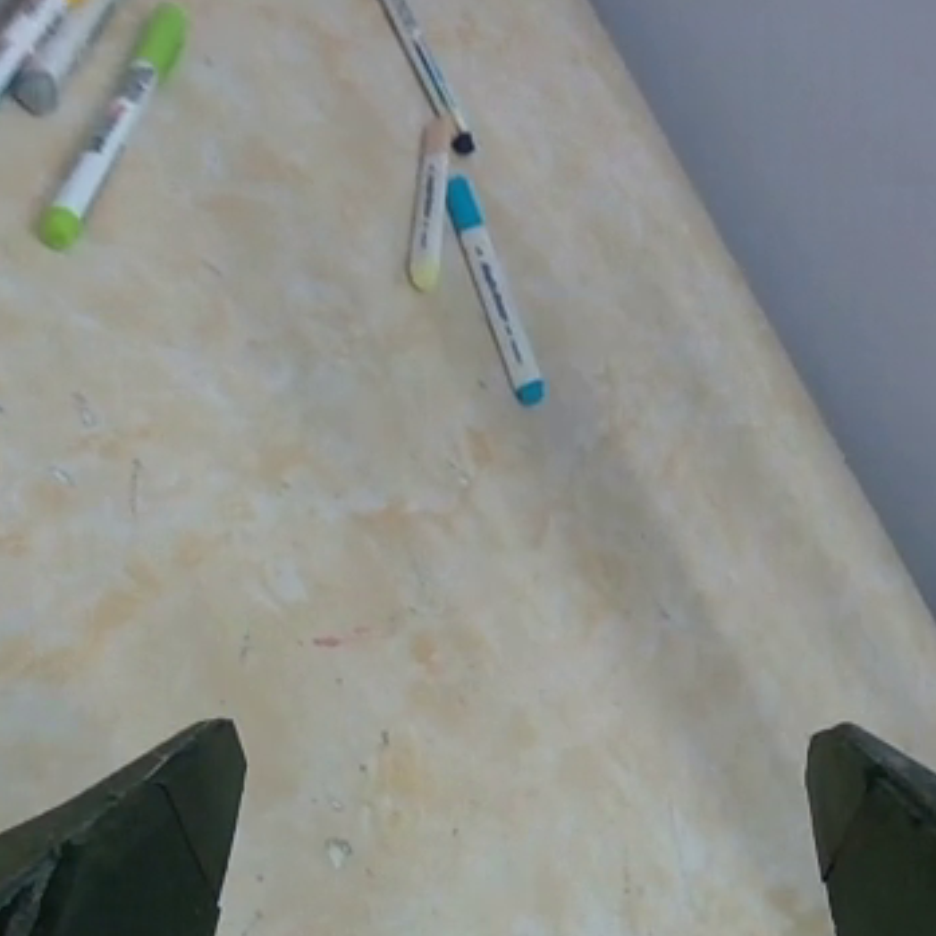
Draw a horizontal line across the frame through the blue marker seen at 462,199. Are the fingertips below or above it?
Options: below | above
below
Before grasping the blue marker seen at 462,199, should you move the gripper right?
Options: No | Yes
No
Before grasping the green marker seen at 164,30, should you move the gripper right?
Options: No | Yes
No
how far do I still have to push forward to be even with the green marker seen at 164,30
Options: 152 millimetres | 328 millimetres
328 millimetres
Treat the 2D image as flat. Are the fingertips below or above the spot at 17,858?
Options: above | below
above
